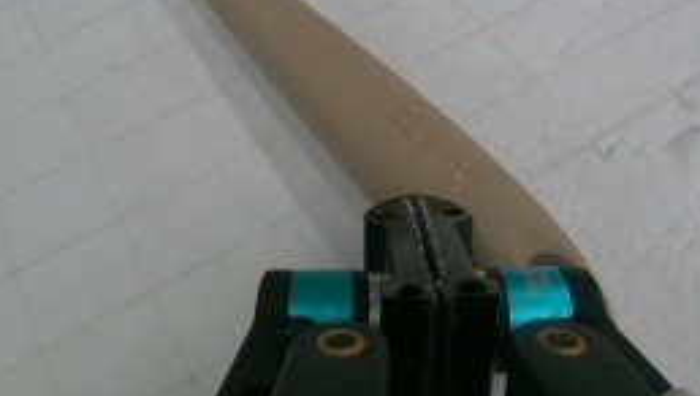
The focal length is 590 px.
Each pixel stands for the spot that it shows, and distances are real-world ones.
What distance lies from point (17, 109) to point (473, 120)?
10.7cm

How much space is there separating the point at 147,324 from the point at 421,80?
0.259ft

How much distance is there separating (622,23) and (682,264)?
0.06 meters

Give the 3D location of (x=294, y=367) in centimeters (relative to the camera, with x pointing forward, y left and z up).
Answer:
(6.1, 0.6, -1.8)

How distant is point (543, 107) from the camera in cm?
13.0

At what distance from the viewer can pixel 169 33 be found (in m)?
0.15

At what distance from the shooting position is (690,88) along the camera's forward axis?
0.13 metres

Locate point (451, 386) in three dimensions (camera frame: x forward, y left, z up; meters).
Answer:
(0.073, -0.013, -0.024)

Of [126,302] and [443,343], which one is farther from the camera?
[126,302]

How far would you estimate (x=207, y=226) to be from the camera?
0.399 ft

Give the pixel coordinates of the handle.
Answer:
(348,77)

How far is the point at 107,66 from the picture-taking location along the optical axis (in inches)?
5.72

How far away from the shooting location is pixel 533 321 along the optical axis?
6.9 centimetres

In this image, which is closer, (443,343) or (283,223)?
(443,343)

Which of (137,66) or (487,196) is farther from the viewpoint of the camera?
(137,66)

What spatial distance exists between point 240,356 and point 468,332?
2.8 centimetres

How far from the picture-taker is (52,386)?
108mm

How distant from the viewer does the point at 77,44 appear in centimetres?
14.9
